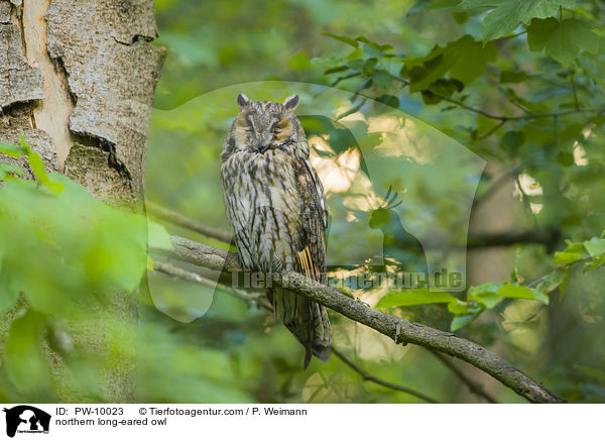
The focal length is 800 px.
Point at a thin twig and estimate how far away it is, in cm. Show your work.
Location: (211, 284)
Opposite edges: (153, 263), (272, 308)
Size in pixels = √((272 − 153)² + (308 − 263)²) = 127 px
Physical size ≈ 17.1 cm
Depth = focal length × physical size / size in pixels = 800 × 17.1 / 127 = 107.7 cm
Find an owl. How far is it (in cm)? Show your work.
Location: (277, 211)
Opposite edges: (243, 94), (308, 364)
Size in pixels = √((308 − 243)² + (364 − 94)²) = 278 px
Physical size ≈ 36.0 cm
Depth = focal length × physical size / size in pixels = 800 × 36.0 / 278 = 103.6 cm
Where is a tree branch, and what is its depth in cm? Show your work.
Location: (376, 321)
Opposite edges: (170, 239), (564, 400)
Size in pixels = √((564 − 170)² + (400 − 239)²) = 426 px
Physical size ≈ 47.0 cm
Depth = focal length × physical size / size in pixels = 800 × 47.0 / 426 = 88.3 cm
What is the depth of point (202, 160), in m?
1.151
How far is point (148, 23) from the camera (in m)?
0.945
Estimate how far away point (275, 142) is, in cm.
101.8
